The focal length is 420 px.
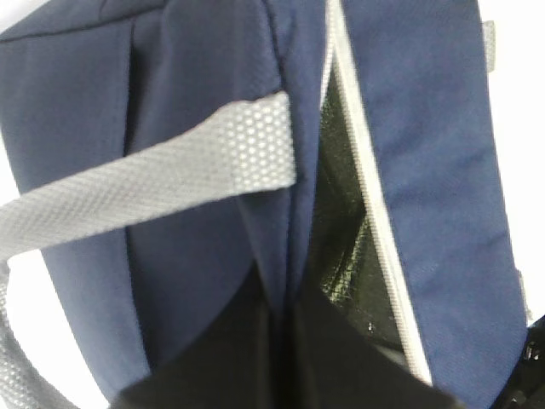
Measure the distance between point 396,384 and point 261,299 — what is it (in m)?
0.04

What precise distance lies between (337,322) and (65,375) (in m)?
0.24

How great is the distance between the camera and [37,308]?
250mm

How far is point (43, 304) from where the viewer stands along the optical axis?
25.0 centimetres

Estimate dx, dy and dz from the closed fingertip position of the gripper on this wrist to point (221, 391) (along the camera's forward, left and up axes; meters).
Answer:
(-0.062, 0.009, 0.004)

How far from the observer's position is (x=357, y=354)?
7.2 centimetres

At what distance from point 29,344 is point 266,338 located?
0.761 ft

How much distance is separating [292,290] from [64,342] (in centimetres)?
21.8

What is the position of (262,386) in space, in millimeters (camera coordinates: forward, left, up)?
(61, 1, -28)

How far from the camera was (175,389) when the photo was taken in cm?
5.8

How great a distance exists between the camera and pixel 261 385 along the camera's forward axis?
0.199 feet

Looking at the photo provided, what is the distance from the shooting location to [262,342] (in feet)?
0.25

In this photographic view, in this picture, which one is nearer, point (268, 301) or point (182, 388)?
point (182, 388)

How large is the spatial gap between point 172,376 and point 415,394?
35 millimetres

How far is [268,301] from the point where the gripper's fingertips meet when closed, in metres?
0.03

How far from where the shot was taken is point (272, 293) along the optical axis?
96 millimetres

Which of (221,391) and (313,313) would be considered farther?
(313,313)

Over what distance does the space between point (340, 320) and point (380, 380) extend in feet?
0.07

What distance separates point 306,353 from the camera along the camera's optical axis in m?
0.07

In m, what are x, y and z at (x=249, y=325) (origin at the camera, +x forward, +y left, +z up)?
(0.081, 0.004, -0.026)

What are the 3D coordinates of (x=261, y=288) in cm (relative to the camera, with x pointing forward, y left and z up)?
(9.7, 0.3, -2.3)

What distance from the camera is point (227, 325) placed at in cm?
8.1
